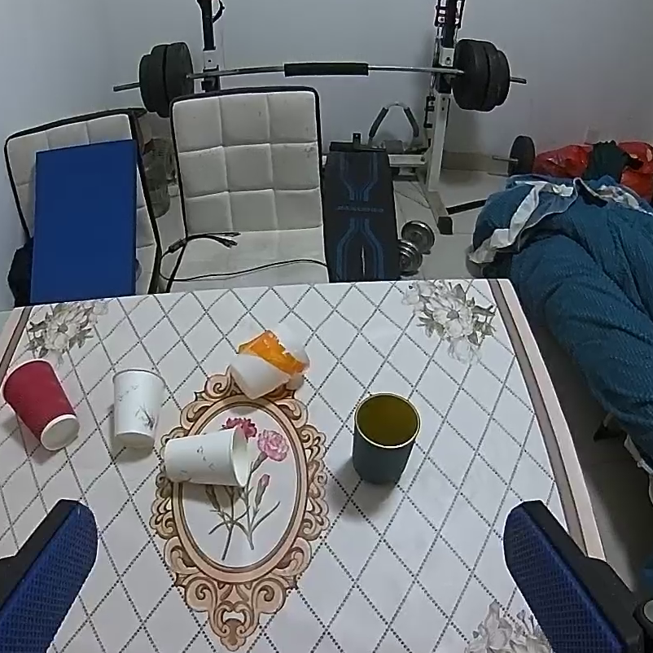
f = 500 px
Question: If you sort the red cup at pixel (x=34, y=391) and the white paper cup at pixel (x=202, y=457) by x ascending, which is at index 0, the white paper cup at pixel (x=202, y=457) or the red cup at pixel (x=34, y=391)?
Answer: the red cup

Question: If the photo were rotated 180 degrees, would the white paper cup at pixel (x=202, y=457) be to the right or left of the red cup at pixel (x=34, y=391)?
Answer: left

